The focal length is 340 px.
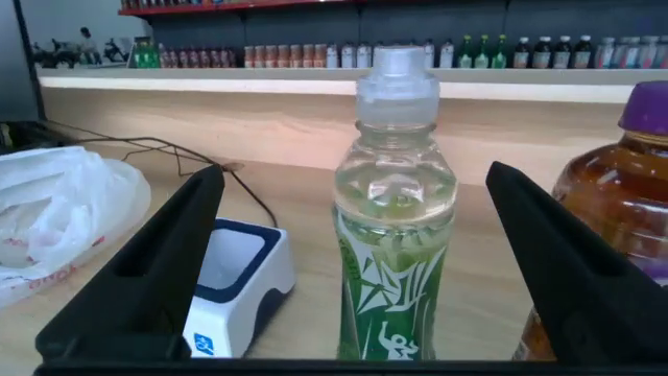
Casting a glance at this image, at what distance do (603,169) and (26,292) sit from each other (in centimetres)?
47.0

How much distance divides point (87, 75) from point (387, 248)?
2.531 ft

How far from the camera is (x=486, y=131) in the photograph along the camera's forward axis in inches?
19.07

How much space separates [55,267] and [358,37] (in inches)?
79.87

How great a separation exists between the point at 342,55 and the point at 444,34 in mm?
578

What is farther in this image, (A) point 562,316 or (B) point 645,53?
(B) point 645,53

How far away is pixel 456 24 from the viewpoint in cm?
185.3

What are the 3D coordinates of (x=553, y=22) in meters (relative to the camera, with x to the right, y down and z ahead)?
(1.112, -0.827, 1.695)

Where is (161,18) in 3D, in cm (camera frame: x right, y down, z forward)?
(-116.0, -113.9, 227.8)

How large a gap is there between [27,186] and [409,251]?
0.62 m

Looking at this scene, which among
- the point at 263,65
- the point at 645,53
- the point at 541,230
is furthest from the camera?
the point at 263,65

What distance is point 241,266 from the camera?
286mm

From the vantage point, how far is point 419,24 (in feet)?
6.29

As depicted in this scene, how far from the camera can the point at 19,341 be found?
1.013 feet

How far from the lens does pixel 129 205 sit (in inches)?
17.56

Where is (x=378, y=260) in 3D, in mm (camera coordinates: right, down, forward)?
(22, 36, 166)

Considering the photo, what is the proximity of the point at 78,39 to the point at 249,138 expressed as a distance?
9.733 ft

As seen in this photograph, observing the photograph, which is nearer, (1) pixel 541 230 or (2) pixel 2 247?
(1) pixel 541 230

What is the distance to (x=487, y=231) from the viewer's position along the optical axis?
420 mm

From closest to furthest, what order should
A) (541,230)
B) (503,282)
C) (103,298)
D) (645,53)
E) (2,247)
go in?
(103,298), (541,230), (503,282), (2,247), (645,53)

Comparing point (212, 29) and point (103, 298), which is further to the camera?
point (212, 29)

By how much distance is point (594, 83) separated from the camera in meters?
0.37

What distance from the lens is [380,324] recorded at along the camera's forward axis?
190 mm
